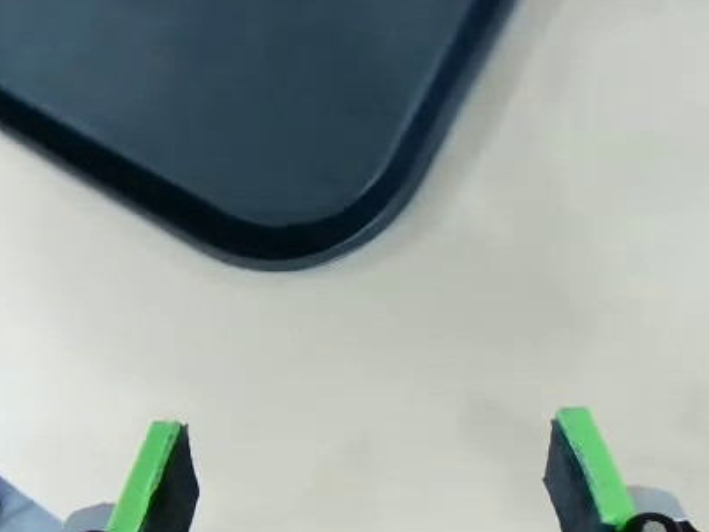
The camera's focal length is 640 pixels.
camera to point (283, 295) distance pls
approximately 23.5 centimetres
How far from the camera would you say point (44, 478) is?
approximately 28.5 centimetres
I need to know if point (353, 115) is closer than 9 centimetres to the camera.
no
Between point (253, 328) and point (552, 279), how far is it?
approximately 11.2 centimetres
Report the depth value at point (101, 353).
approximately 25.8 centimetres
